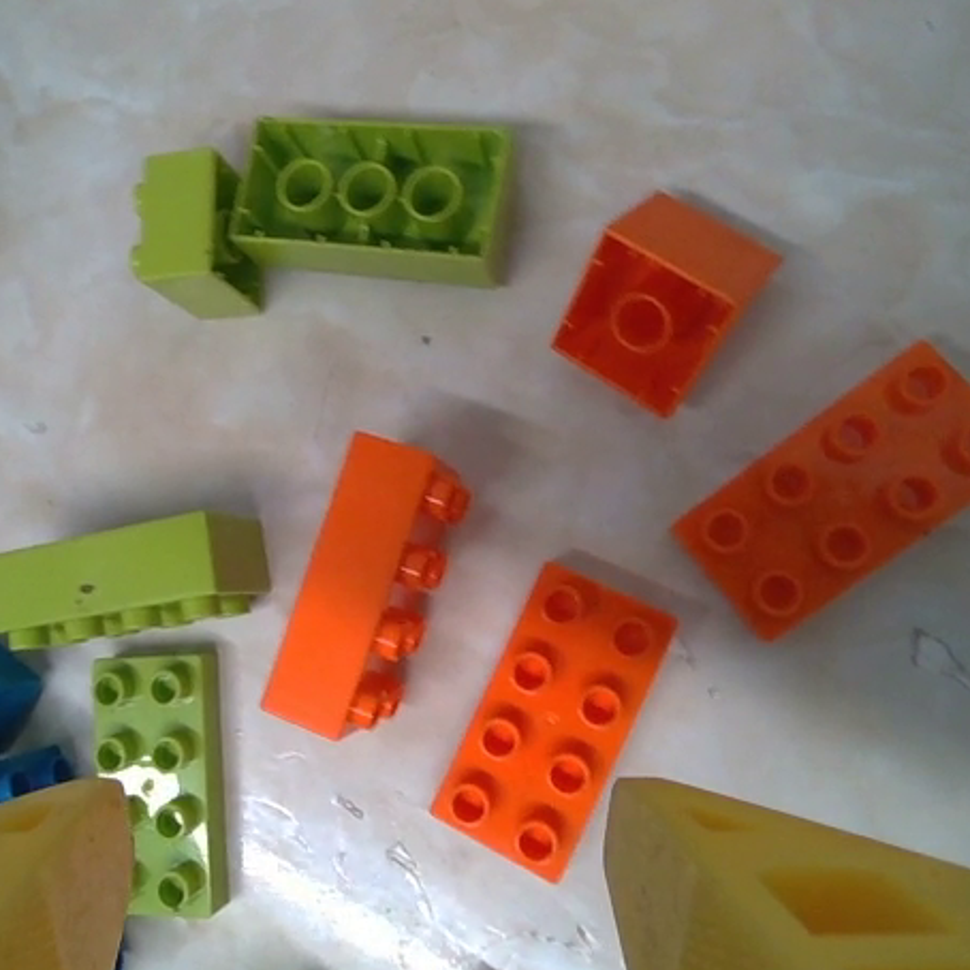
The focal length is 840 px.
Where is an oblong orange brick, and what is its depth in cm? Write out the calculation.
Pixel: (556, 718)
Endpoints: (493, 848), (616, 589)
Size in the image = sqrt((616 - 493)^2 + (848 - 589)^2) = 287 px
True size: about 6.2 cm
Depth = focal length * true size / size in the image = 840 * 6.2 / 287 = 18.1 cm
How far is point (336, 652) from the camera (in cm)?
17.7
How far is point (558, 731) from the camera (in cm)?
18.2
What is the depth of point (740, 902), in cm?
6.4
